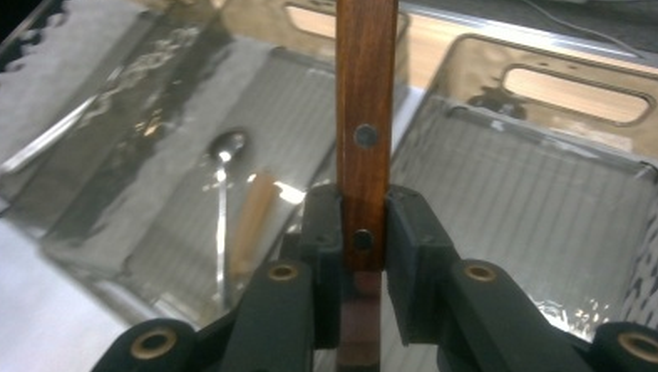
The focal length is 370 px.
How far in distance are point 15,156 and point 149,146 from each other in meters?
0.205

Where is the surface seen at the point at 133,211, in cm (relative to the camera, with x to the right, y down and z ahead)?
(-16.0, 2.1, 29.7)

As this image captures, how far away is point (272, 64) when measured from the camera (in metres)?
0.363

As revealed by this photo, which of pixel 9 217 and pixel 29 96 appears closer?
pixel 9 217

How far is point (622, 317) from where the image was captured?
21.5 centimetres

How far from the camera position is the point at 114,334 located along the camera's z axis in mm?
285

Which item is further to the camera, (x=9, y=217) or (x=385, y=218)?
(x=9, y=217)

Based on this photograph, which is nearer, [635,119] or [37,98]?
[635,119]

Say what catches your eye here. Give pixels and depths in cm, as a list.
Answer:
- knife [364,96]: 7.7 cm

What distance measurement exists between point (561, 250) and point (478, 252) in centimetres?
5.3

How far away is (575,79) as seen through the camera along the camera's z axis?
0.224 m

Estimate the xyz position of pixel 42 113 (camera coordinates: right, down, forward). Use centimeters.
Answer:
(-31.1, -7.9, 39.4)

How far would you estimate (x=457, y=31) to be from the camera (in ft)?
0.801

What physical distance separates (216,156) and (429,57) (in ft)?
0.655

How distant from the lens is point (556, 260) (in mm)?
239

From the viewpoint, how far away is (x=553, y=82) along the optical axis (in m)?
0.235

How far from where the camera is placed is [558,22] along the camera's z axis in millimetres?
305

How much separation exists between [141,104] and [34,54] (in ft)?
0.500
